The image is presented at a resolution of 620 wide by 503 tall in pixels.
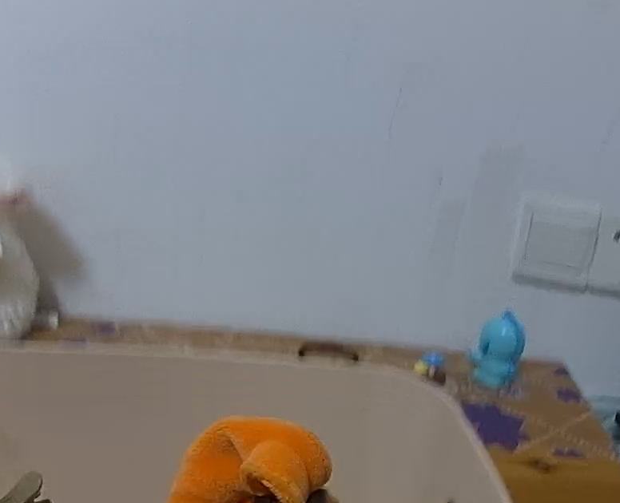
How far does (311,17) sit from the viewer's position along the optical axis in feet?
1.81

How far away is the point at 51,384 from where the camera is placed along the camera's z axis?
28.8cm

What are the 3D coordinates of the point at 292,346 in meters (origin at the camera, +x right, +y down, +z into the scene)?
(-0.018, 0.096, 0.600)

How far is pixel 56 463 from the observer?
11.70 inches

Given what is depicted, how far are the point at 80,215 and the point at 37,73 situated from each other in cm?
16.6

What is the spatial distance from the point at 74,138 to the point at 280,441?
0.55 metres

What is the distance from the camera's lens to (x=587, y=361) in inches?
24.34

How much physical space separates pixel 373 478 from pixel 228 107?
404mm

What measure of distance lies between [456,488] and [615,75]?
489mm

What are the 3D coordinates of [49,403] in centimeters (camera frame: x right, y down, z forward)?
(-14.0, 7.7, 29.0)

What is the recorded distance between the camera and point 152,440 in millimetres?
295

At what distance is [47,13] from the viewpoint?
0.56 meters

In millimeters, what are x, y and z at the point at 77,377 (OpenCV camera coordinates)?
(-121, 62, 288)

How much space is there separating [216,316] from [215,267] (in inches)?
2.19

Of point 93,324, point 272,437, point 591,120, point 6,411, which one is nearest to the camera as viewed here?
point 272,437

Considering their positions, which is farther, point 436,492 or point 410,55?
point 410,55

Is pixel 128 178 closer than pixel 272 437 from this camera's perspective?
No

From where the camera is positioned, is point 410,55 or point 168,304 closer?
point 410,55

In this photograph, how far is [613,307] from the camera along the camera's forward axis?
0.60 metres

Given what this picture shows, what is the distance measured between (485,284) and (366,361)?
15.1 cm

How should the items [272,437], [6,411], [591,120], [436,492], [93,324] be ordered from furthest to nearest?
[93,324] → [591,120] → [6,411] → [436,492] → [272,437]

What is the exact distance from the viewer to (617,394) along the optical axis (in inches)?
24.57

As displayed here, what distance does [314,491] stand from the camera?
126 mm
